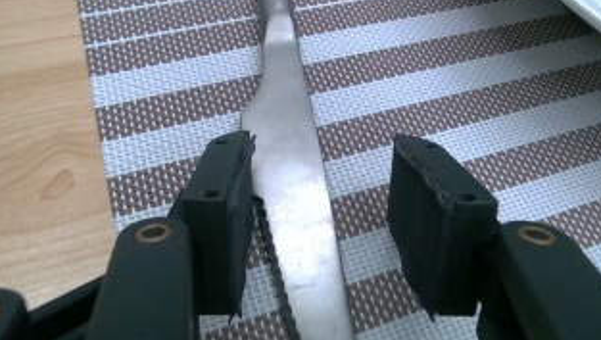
### Find a knife. Give the pixel, then the depth in centimeters.
(296, 183), 10.0 centimeters

### Less than 20 centimeters between the lens and pixel (594, 68)?
yep

### Calculate the distance from pixel (66, 45) to the placemat at (484, 125). (in centimeters) Digits only.
13.2

